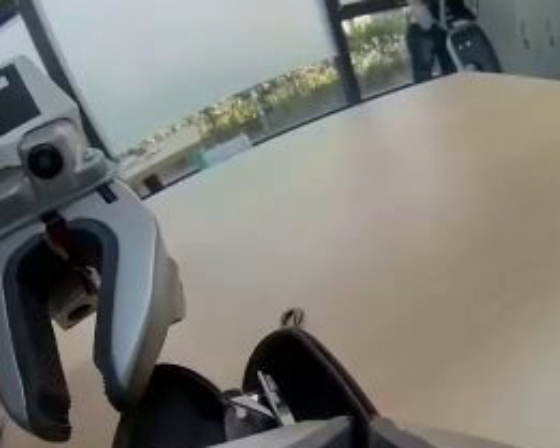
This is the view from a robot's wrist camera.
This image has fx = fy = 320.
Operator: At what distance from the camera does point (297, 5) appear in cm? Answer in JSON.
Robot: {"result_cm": 192.5}
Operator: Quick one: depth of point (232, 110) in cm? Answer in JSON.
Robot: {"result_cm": 217.0}
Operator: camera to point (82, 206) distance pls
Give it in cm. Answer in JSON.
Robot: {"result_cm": 16.8}
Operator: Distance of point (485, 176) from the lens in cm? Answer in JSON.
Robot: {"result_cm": 32.1}
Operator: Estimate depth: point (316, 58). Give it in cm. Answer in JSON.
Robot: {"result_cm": 210.0}
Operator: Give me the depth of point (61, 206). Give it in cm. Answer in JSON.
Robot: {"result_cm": 16.6}
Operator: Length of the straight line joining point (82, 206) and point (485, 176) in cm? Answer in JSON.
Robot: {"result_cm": 37.1}
